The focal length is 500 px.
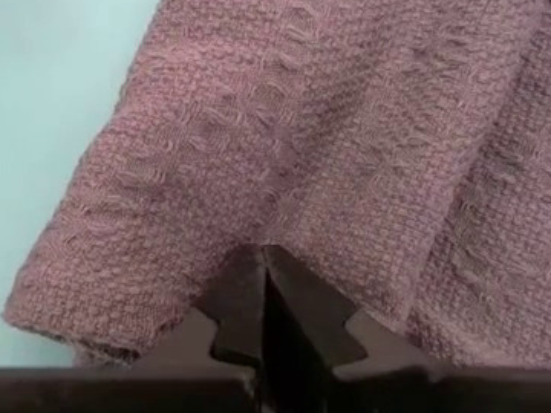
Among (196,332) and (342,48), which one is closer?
(196,332)

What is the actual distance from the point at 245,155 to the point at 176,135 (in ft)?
0.053

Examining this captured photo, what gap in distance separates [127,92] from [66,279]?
0.042m

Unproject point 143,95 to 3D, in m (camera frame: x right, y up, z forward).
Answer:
(-0.029, 0.024, 0.105)

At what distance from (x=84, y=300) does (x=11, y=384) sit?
0.066m

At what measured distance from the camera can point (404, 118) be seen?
0.399 feet

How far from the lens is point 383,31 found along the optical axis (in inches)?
4.89

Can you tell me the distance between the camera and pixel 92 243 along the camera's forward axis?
97 millimetres

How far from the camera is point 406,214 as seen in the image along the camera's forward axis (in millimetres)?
115

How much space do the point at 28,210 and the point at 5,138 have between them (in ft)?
0.065

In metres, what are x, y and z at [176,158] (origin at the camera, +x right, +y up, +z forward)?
(-0.021, 0.010, 0.103)

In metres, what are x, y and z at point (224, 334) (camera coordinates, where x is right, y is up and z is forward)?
(-0.007, -0.017, 0.067)

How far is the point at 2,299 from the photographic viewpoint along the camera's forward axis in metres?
0.108

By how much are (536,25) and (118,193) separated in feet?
0.368

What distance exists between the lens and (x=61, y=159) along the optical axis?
11.6cm

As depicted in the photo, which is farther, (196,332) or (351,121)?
(351,121)

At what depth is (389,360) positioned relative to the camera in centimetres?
6.3

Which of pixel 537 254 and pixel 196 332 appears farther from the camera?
pixel 537 254

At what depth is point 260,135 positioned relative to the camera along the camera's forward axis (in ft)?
0.366

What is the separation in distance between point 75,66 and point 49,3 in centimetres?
2.1

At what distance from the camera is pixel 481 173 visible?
129 mm
